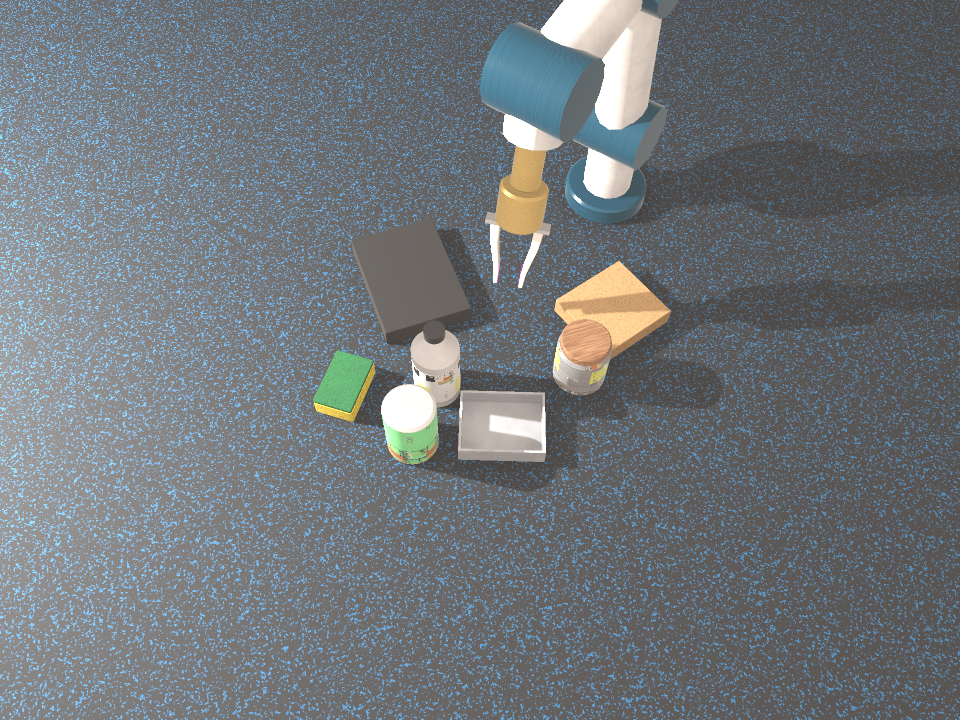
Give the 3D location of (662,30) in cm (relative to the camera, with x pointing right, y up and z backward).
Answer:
(37.4, 67.5, -168.3)

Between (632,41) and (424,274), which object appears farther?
(424,274)

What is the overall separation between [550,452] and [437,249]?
0.388m

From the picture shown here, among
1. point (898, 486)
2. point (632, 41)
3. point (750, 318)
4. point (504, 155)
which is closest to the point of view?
point (632, 41)

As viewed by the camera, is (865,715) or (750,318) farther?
(750,318)

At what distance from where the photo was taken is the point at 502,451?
115.6 centimetres

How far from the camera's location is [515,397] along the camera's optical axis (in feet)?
3.981

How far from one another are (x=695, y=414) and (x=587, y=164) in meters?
0.458

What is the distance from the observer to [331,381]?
120.6 centimetres

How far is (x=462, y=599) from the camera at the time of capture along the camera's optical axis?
1.078 meters

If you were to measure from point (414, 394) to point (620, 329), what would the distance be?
0.354 m

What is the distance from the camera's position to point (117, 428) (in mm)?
1199

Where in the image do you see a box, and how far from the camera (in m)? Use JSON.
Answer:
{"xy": [410, 279], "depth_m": 1.307}

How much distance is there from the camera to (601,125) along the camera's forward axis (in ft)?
4.164

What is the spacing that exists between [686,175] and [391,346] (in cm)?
62.7

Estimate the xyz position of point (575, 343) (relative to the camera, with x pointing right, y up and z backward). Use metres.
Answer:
(0.136, 0.023, -1.169)

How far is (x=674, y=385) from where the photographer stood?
125.0cm

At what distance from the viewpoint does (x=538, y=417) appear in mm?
1215
